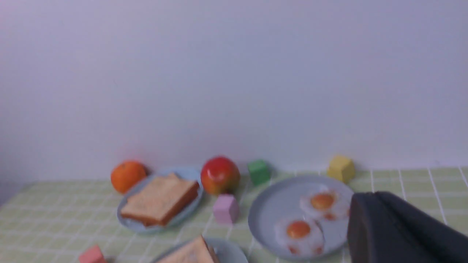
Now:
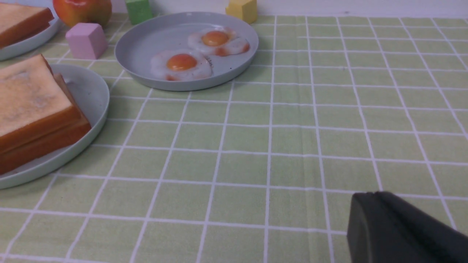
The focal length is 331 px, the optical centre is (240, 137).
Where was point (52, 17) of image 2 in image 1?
[199, 187]
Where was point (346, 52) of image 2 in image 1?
[442, 211]
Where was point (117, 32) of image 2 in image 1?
[245, 194]
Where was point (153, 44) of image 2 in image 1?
[273, 209]
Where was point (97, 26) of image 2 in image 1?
[232, 199]
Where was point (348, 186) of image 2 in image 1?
out of view
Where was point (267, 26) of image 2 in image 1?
[365, 183]
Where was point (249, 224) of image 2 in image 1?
out of view
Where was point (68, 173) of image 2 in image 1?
out of view
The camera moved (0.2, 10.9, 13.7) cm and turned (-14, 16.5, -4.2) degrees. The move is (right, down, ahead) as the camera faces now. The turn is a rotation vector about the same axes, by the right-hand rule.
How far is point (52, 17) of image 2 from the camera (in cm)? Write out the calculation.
Match in image 1: (199, 187)
Lens distortion: small
Without the rotation = (199, 187) rotated by (14, -16.5, 4.2) degrees = (95, 99)
Parallax in y = 99 - 17 = 82 px
Pixels from centre = 99 - 137 = -38 px
Depth = (focal length * move down - pixels from centre * move ahead) / parallax = (331 * 10.9 - (-38) * 13.7) / 82 = (3607.9 - (-520.6)) / 82 = 4128.5 / 82 = 50.3 cm
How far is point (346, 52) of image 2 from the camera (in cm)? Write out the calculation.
Match in image 1: (442, 211)
Lens distortion: small
Without the rotation = (442, 211) rotated by (14, -16.5, 4.2) degrees = (322, 134)
Parallax in y = 134 - 52 = 82 px
Pixels from centre = 134 - 137 = -3 px
Depth = (focal length * move down - pixels from centre * move ahead) / parallax = (331 * 10.9 - (-3) * 13.7) / 82 = (3607.9 - (-41.1)) / 82 = 3649 / 82 = 44.5 cm
